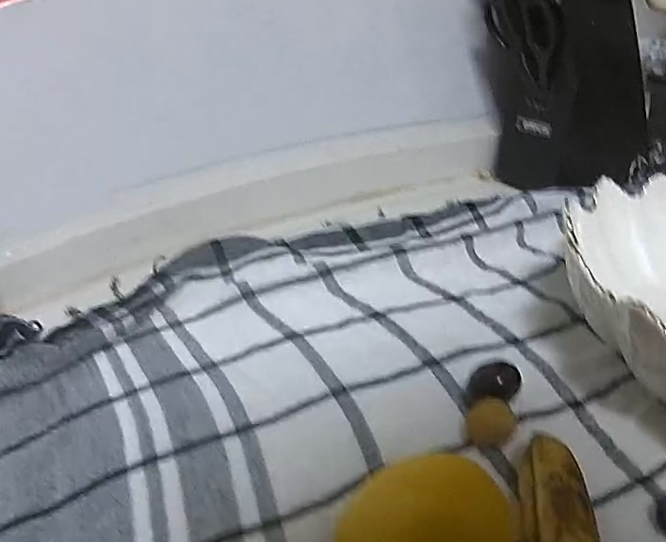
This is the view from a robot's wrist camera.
Estimate the true distance between the point at (390, 80) and the point at (623, 66). A rough figure will do.
~23 centimeters.
Is the point at (390, 80) nearer to the camera than the point at (466, 238), or the other way round?
The point at (466, 238).
Report the depth value at the point at (375, 321). A rough figure will do.
~35 centimeters.
Tell me whether the point at (623, 66) is closer to the camera than the point at (337, 393).
No.
